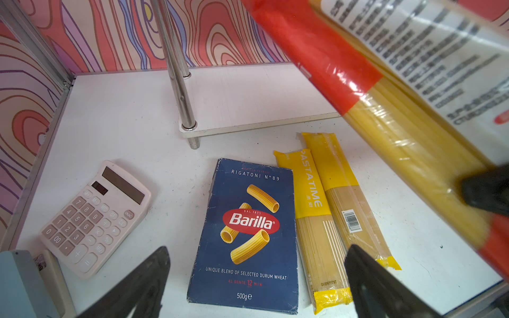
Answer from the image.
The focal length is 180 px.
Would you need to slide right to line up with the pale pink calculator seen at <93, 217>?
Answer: no
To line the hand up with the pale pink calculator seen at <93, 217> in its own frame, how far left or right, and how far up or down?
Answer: left: 265 mm and down: 128 mm
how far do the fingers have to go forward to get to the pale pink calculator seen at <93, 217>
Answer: 161 mm
